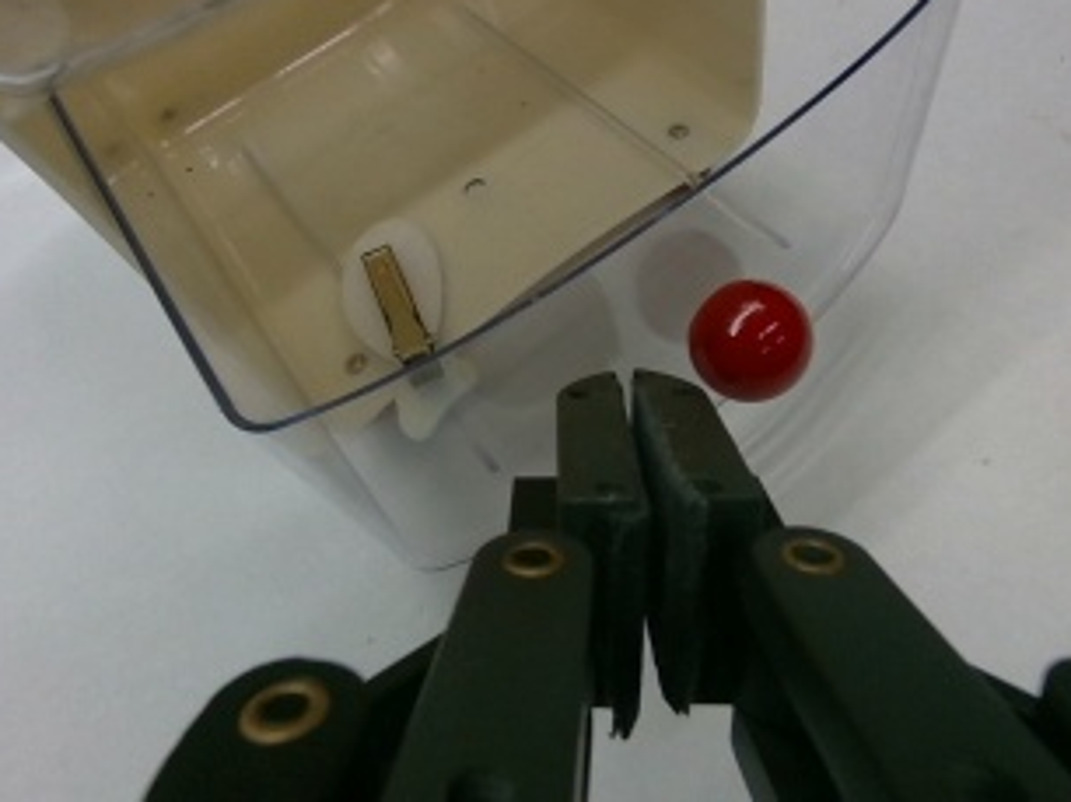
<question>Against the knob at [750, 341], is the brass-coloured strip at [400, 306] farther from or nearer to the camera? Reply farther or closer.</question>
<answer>farther</answer>
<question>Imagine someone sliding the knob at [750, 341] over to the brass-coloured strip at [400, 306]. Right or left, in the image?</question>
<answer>left</answer>
